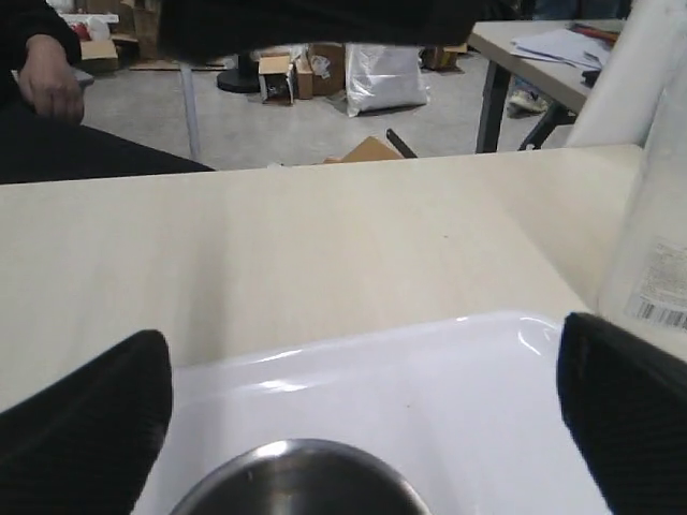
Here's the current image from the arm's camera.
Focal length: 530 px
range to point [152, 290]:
321 mm
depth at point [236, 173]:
448 mm
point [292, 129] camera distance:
2366 mm
